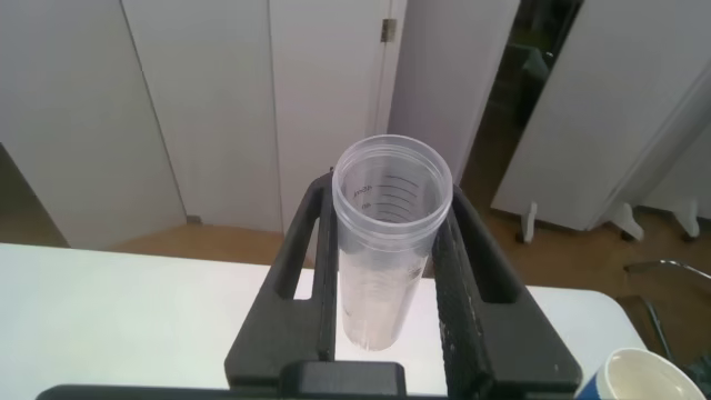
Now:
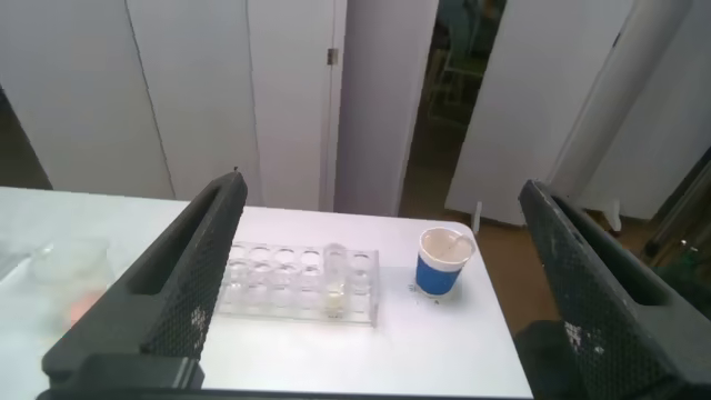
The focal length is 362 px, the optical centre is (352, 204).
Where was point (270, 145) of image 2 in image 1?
[294, 138]
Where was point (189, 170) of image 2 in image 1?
[195, 165]
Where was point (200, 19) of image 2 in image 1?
out of view
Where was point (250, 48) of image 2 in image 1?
[271, 14]
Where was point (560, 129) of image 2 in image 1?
[652, 121]
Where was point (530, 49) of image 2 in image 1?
[631, 18]
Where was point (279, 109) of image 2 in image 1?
[307, 96]
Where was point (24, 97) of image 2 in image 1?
out of view
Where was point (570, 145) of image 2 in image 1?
[661, 141]
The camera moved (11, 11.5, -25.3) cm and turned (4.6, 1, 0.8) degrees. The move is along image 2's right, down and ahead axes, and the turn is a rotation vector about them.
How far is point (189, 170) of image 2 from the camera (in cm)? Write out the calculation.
Match in image 1: (195, 165)
Lens distortion: small
Corrected for the turn = (195, 165) rotated by (-4.6, -1, -0.8) degrees = (188, 196)
Disparity in y = 196 - 170 = 26 px
Pixels from centre = 196 - 204 = -8 px
Depth = (focal length * move down - pixels from centre * move ahead) / disparity = (362 * 11.5 - (-8) * (-25.3)) / 26 = (4163 - 202.4) / 26 = 3960.6 / 26 = 152.3 cm
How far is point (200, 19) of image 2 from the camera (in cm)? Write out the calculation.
Match in image 1: out of view, so can't triangulate
Depth ~ 115.0 cm
